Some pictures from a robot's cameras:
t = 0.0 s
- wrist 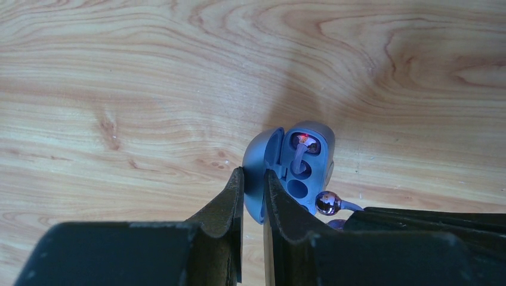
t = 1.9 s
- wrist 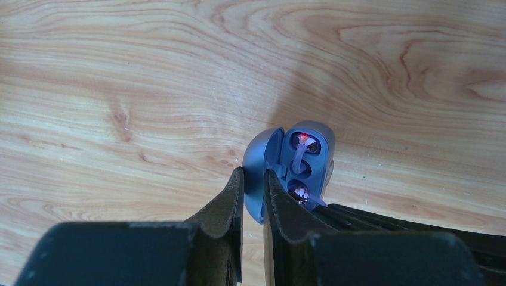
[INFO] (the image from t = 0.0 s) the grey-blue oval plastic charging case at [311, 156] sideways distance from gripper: 0.031 m to the right
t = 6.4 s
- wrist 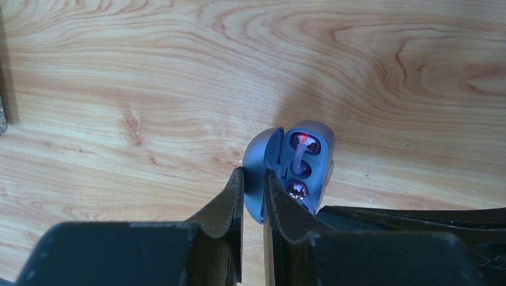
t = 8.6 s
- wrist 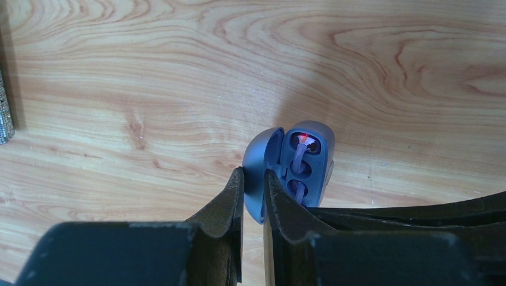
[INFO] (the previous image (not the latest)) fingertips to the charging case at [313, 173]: 0.033 m
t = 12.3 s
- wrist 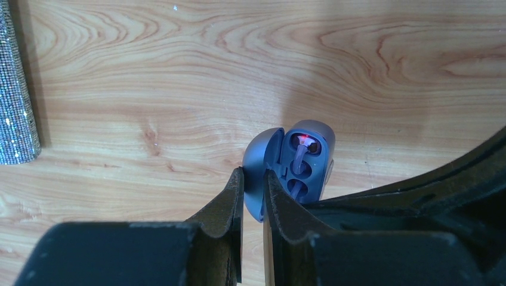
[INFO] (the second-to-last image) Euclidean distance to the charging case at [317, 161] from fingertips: 0.036 m
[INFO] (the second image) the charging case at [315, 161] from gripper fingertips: 0.035 m
